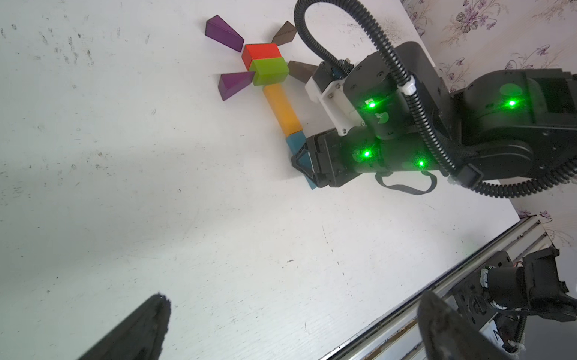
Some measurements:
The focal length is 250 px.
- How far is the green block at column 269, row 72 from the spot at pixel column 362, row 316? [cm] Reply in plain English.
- The vector from the green block at column 269, row 72 to the spot at pixel column 362, row 316 has a length of 37.8 cm.
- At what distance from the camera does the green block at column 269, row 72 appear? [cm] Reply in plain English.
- The distance between the camera and the green block at column 269, row 72 comes out to 41.0 cm.
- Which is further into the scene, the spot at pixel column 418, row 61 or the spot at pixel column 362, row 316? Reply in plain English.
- Of the spot at pixel column 418, row 61 and the spot at pixel column 362, row 316, the one farther from the camera is the spot at pixel column 362, row 316.
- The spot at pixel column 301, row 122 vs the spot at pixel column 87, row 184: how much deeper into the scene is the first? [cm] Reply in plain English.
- The depth gap between the spot at pixel column 87, row 184 and the farther spot at pixel column 301, row 122 is 15.0 cm.
